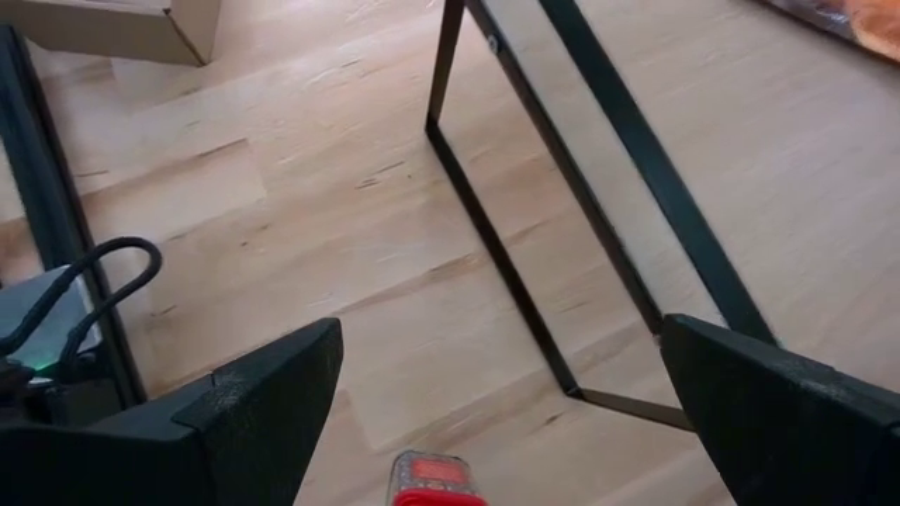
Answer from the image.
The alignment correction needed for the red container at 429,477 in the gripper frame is 2 centimetres to the left and 12 centimetres down.
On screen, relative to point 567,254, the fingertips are lower.
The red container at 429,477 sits 23 centimetres from the camera.
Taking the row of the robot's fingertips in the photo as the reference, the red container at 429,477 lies below it.
